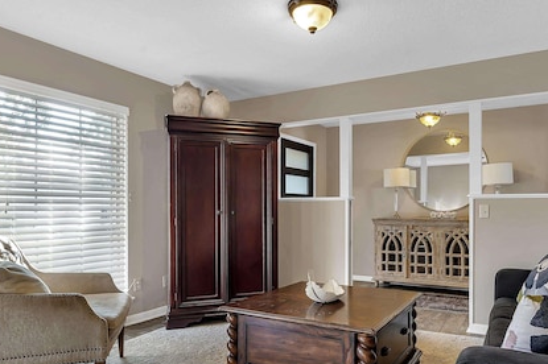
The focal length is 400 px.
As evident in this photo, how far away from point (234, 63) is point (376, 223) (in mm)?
2831

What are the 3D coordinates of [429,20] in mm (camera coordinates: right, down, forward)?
(1107, -1138, 2788)

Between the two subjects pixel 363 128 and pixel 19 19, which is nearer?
pixel 19 19

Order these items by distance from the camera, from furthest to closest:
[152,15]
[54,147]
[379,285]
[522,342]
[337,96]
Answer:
1. [379,285]
2. [337,96]
3. [54,147]
4. [152,15]
5. [522,342]

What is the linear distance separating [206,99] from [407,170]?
284 centimetres

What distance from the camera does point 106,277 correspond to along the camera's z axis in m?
3.17

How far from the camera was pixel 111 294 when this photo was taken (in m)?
3.03

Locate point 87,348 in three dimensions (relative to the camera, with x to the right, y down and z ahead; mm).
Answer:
(-1005, 920, 2313)

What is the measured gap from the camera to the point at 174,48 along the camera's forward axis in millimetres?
3501

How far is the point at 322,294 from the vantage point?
2391 millimetres

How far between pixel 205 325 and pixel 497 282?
2.55m

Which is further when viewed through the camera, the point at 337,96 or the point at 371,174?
the point at 371,174

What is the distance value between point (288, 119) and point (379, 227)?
1.95 meters

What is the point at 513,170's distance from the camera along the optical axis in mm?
4810

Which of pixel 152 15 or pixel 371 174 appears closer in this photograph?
pixel 152 15

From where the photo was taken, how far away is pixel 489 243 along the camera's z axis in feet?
10.9

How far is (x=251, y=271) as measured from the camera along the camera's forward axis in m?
4.05

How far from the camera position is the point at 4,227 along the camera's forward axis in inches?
127

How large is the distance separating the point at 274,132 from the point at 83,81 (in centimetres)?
173

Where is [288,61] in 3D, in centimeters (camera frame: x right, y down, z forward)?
(15, -109, 370)

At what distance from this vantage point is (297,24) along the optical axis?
2702mm

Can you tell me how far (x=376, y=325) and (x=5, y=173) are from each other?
2.90 meters

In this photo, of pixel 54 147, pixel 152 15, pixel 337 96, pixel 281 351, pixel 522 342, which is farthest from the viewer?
pixel 337 96
